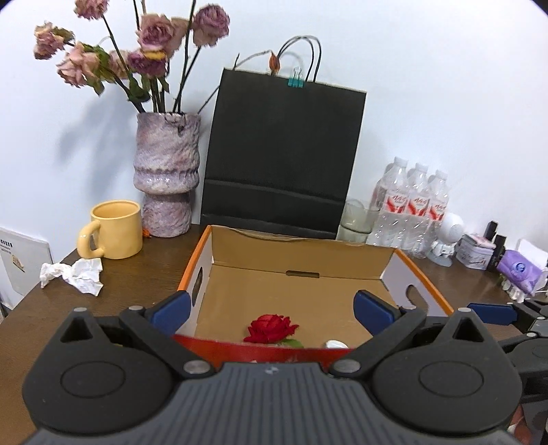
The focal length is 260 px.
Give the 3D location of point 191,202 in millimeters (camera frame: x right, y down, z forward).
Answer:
(-175, -58, 540)

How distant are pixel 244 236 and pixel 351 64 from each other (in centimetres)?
42.5

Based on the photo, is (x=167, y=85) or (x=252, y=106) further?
(x=252, y=106)

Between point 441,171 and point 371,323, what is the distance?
1.836 feet

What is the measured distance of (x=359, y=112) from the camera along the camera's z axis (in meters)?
0.382

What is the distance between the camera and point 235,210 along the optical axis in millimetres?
457

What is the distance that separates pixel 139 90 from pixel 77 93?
305mm

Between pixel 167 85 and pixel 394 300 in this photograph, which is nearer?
pixel 167 85

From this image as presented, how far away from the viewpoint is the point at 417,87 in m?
0.459

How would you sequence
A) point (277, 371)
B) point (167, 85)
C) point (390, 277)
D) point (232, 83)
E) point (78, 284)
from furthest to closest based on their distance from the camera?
point (390, 277), point (232, 83), point (167, 85), point (78, 284), point (277, 371)

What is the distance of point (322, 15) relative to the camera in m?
0.402

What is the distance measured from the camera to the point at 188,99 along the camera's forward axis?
1.563ft

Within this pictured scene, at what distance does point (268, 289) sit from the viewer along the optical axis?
0.385 m

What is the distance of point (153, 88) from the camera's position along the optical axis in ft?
1.140

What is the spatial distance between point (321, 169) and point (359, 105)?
0.433ft

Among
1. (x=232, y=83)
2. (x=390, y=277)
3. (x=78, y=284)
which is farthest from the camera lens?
(x=390, y=277)

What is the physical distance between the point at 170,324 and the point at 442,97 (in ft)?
2.273

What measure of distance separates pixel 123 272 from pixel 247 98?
349mm

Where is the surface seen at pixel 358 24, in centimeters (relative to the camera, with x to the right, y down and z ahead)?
(19.0, -45.4, 40.6)

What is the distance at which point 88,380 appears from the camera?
0.043 meters

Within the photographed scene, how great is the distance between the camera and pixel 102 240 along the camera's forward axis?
0.358 meters

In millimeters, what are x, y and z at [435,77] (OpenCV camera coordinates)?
(394, -368, 444)

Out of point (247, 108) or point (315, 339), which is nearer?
point (315, 339)
